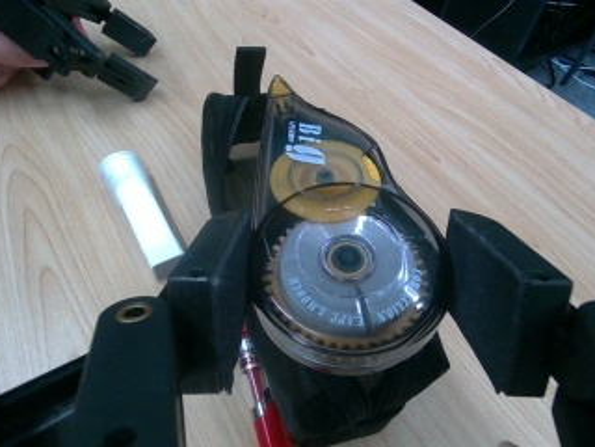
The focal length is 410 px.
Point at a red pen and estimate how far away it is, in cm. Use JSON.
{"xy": [268, 425], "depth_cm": 18.6}
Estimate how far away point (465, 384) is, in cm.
21.7
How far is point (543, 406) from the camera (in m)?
0.21
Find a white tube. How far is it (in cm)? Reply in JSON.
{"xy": [123, 172], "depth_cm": 25.2}
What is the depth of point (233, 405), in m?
0.20
